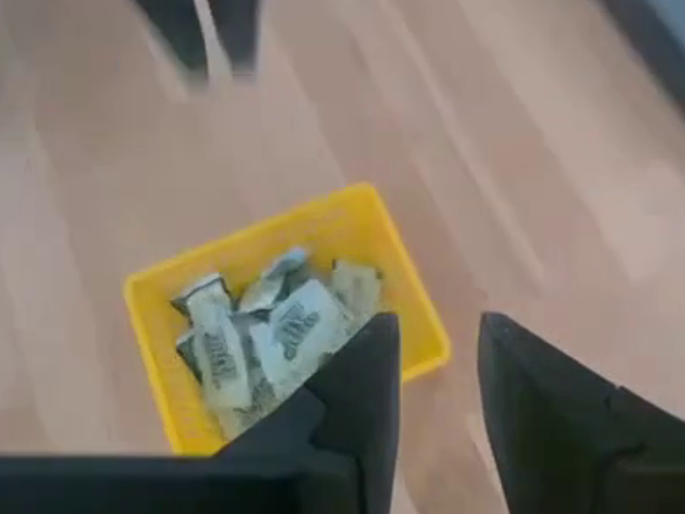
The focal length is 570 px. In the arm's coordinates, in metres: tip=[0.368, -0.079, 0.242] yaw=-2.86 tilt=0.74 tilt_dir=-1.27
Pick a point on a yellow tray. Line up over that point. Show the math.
Yellow tray: pixel (341, 225)
Where the gripper would land: (399, 435)
Gap right in the picture ≈ -0.035 m
Gap up in the picture ≈ 0.123 m
Picture right, in the arm's axes = (cos(yaw), sin(yaw)) = (cos(-2.86), sin(-2.86)) = (-0.961, -0.278)
Picture up, in the arm's axes = (-sin(yaw), cos(yaw)) = (0.278, -0.961)
Move = gap right × picture right + gap up × picture up = -0.035 × (-0.961, -0.278) + 0.123 × (0.278, -0.961) = (0.068, -0.108) m
New position = tip + move = (0.368, -0.079) + (0.068, -0.108) = (0.436, -0.187) m
Length of the move = √(0.068² + (-0.108)²) = 0.128 m
Lined up before the move (within 0.02 m)? 0.128 ≥ 0.02, so no
